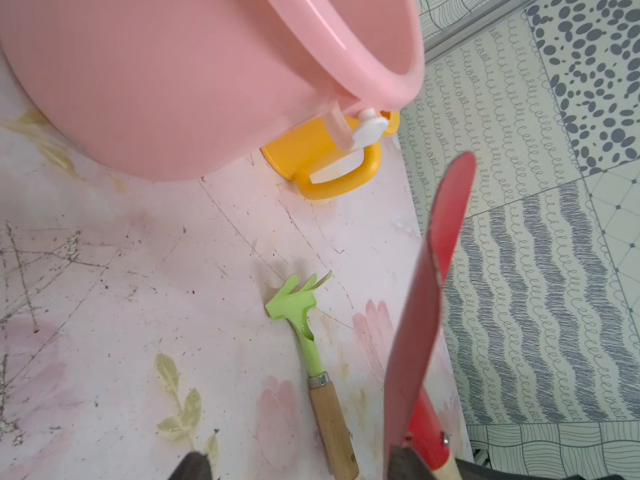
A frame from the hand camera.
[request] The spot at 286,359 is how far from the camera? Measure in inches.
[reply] 13.1 inches.
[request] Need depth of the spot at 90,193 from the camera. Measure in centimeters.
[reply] 23.2 centimeters.
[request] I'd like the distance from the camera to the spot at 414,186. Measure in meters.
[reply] 0.832 meters.
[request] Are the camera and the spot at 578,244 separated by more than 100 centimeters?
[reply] No.
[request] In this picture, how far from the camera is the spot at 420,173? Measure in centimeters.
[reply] 82.6 centimeters.
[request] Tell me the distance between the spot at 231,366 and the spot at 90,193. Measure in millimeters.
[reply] 149 millimeters.
